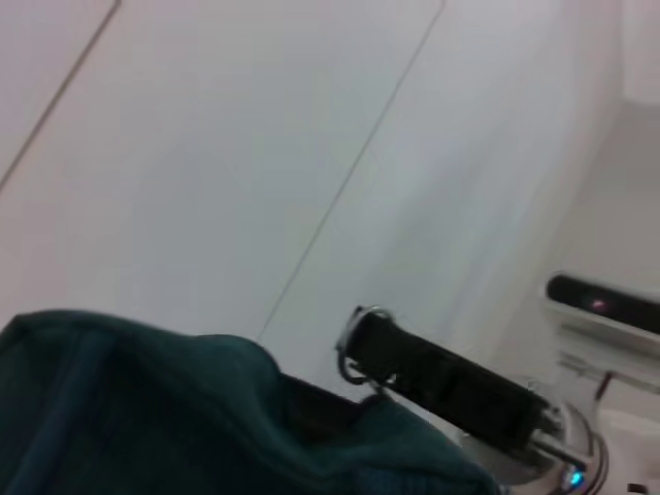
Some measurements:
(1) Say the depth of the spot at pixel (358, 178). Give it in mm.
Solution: ~786 millimetres
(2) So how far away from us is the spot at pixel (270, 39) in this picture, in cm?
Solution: ~57.1 centimetres
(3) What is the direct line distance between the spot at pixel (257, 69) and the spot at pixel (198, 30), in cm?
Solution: ~8.0 centimetres
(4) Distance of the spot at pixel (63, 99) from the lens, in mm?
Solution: ~434 millimetres
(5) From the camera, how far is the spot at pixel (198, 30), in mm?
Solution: ~502 millimetres
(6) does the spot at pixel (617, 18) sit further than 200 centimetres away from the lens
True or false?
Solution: false
